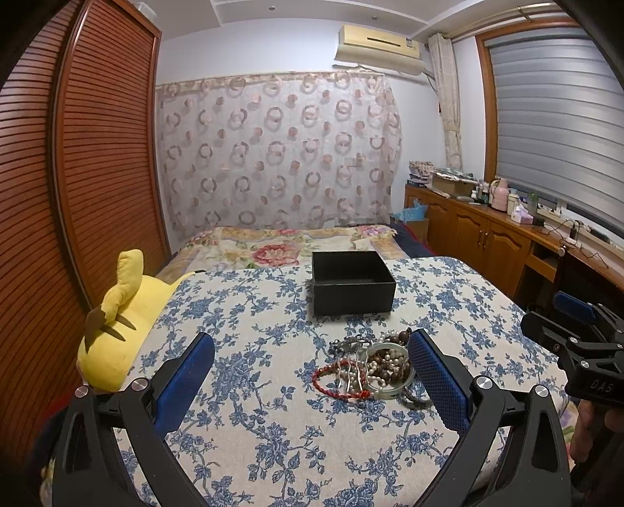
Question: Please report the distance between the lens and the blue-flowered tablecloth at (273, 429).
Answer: 8.0 inches or so.

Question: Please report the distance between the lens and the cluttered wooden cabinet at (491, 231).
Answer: 49.0 inches or so.

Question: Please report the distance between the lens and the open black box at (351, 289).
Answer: 14.0 inches or so.

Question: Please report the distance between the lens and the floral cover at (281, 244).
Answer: 55.4 inches or so.

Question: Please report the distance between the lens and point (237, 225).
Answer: 87.5 inches or so.

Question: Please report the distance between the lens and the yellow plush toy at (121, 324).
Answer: 17.7 inches or so.

